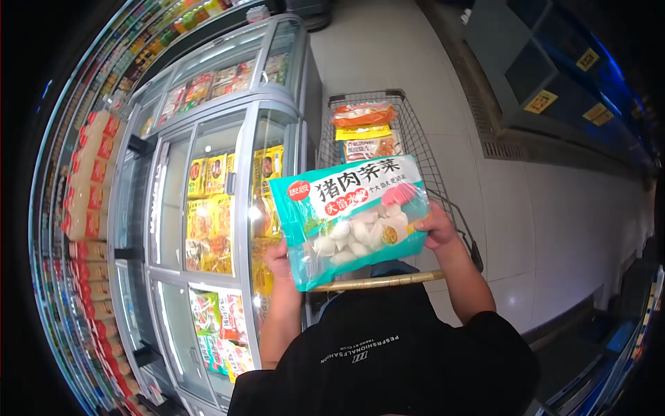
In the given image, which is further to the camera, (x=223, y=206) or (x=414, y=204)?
(x=223, y=206)

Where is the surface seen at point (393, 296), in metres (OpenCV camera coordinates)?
(0.126, 0.223, 0.547)

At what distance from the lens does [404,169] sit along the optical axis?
371 mm

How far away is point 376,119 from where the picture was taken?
811 millimetres

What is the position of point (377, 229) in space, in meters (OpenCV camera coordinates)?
(0.051, 0.024, 0.369)

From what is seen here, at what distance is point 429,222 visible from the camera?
349 millimetres

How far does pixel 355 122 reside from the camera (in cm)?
85.1

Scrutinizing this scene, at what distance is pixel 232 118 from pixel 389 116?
0.665m

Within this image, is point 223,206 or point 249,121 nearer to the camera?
point 249,121

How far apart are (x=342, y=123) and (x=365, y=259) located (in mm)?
674

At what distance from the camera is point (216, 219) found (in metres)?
0.961

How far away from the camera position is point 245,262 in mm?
633

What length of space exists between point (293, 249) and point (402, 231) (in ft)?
0.632

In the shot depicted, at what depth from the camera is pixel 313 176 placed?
0.382 metres

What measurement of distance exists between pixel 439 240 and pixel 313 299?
1536 millimetres

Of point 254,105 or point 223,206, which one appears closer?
point 254,105

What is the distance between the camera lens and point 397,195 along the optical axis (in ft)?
1.202

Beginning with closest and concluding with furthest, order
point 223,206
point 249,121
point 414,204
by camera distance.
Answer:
point 414,204 < point 249,121 < point 223,206

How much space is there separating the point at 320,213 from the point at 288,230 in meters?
0.067

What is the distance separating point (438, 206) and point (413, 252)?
0.326 ft

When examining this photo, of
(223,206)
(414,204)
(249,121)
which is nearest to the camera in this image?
(414,204)

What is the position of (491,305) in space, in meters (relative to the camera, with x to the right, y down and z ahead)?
(0.308, 0.192, 0.350)

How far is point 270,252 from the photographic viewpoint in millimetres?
360
